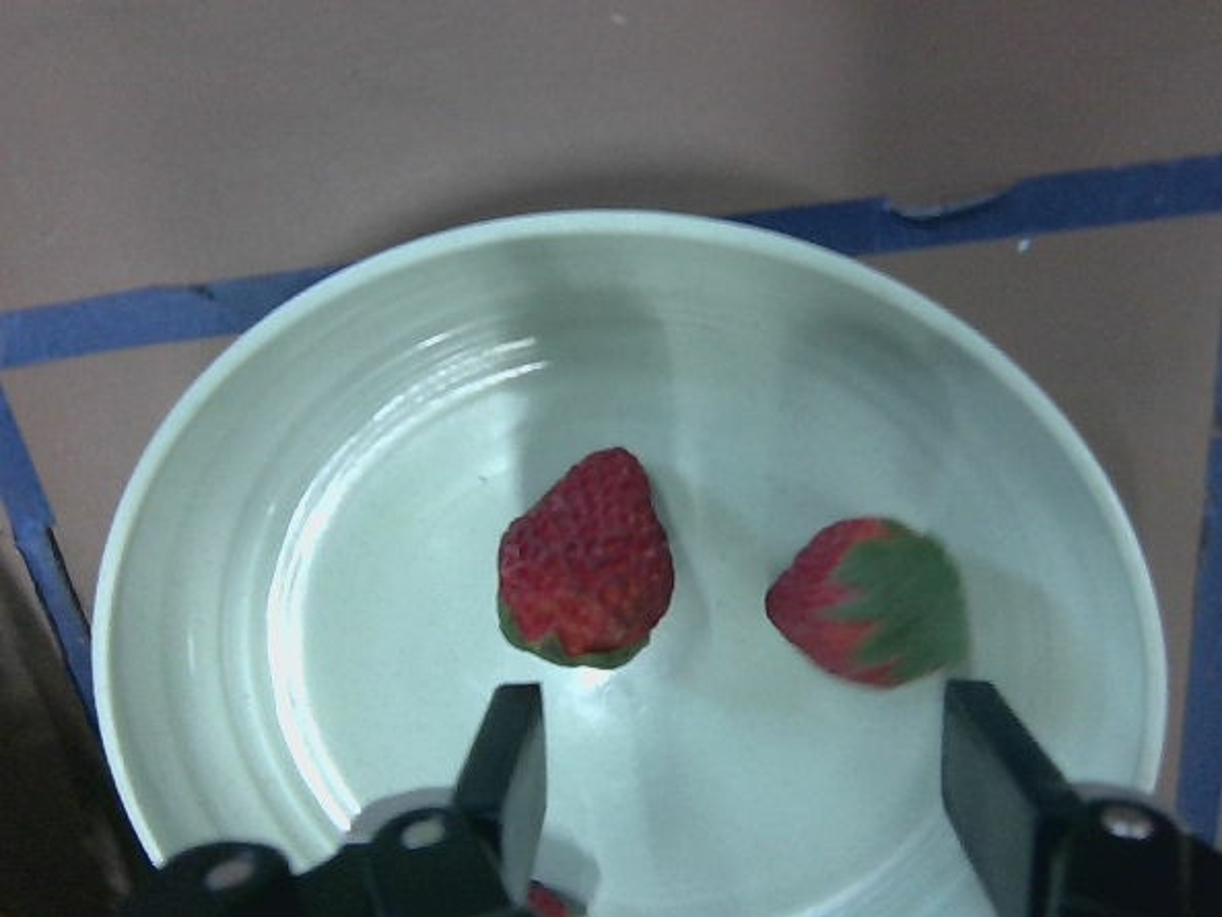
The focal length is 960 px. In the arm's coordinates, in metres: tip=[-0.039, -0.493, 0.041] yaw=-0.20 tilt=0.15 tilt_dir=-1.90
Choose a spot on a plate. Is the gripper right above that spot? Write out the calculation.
Plate: pixel (289, 617)
Where the gripper would land: (740, 622)
Offset right in the picture ≈ -0.090 m
Offset up in the picture ≈ 0.002 m
Picture right, in the arm's axes = (cos(yaw), sin(yaw)) = (cos(-0.20), sin(-0.20)) = (0.980, -0.199)
Picture up, in the arm's axes = (-sin(yaw), cos(yaw)) = (0.199, 0.980)
Move = offset right * picture right + offset up * picture up = -0.090 * (0.980, -0.199) + 0.002 * (0.199, 0.980) = (-0.088, 0.020) m
Goal = tip + move = (-0.039, -0.493) + (-0.088, 0.020) = (-0.127, -0.473) m
Distance to move = sqrt((-0.088)^2 + 0.020^2) = 0.090 m
Lined up (within 0.02 m)? 0.090 >= 0.02, so no
